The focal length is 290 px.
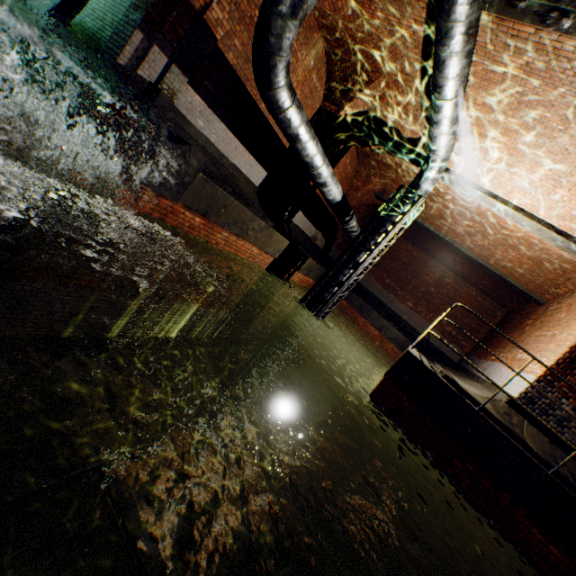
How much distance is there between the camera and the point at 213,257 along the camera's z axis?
7.30 meters

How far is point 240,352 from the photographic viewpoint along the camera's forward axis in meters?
11.4

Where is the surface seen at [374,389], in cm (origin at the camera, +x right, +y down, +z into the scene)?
(174, 203, 576)

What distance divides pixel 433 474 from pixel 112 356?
701cm

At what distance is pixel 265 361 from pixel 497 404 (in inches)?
237

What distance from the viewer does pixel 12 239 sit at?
4.25 m

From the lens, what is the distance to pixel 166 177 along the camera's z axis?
4.92 metres

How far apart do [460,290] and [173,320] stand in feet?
50.1

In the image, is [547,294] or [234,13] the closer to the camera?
[234,13]

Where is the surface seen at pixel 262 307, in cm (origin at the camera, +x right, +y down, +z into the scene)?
(-100, 75, 1120)

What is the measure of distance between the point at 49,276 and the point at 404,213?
815 centimetres

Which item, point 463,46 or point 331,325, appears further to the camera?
point 331,325

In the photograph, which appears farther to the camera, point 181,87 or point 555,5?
point 181,87

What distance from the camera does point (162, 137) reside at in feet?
15.3

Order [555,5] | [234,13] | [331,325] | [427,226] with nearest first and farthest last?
[555,5] < [234,13] < [427,226] < [331,325]

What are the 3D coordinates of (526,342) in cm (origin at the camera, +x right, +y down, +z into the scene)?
(737, 168, 888)

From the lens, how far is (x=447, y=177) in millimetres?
8195

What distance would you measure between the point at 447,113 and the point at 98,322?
8.46 meters

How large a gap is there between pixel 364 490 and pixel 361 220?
15.3 meters

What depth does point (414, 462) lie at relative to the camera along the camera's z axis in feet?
17.4

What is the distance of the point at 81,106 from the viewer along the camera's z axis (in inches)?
162

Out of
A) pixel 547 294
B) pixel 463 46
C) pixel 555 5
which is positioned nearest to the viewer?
pixel 555 5

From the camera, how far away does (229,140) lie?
800 cm
